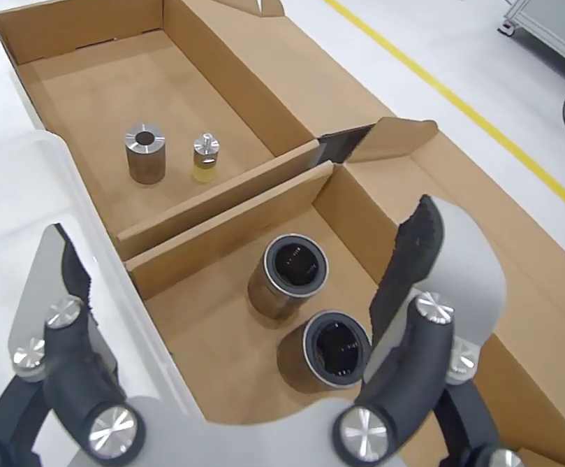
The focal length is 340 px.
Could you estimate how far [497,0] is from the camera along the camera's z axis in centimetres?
277.3

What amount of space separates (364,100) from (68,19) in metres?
0.421

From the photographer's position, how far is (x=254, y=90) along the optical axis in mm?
370

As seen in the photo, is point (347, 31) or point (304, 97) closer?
point (304, 97)

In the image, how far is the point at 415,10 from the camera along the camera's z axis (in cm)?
215.7

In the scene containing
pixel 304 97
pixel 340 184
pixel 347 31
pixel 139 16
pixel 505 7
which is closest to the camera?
pixel 340 184

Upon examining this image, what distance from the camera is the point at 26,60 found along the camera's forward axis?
36.6cm

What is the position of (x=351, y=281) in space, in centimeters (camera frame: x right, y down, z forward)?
(6.8, 4.8, 34.8)

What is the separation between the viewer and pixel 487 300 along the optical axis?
86mm

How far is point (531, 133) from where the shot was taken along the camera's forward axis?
176.1cm

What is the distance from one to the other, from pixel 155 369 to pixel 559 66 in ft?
10.706

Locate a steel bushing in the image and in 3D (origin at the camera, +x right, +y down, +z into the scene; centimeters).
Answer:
(145, 152), at (-12.9, -7.5, 29.9)

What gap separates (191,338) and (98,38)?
1.335 feet

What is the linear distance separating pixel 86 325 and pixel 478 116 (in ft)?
6.621

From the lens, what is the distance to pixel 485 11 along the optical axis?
8.309ft

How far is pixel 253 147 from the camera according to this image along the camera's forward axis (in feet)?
1.291

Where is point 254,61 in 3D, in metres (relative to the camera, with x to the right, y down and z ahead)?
(-0.034, -0.201, 0.375)

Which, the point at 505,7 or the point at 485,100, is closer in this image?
the point at 485,100
